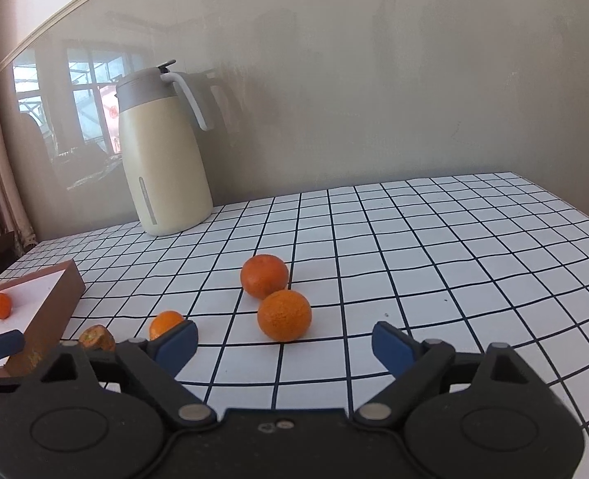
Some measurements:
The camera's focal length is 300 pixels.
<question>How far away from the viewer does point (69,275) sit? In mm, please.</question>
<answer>310</answer>
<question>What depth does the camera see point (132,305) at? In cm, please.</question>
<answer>29.6</answer>
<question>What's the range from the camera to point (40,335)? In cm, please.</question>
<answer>21.3</answer>
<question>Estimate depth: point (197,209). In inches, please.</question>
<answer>18.8</answer>
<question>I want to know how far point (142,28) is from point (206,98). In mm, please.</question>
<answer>221</answer>
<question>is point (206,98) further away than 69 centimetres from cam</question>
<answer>No</answer>
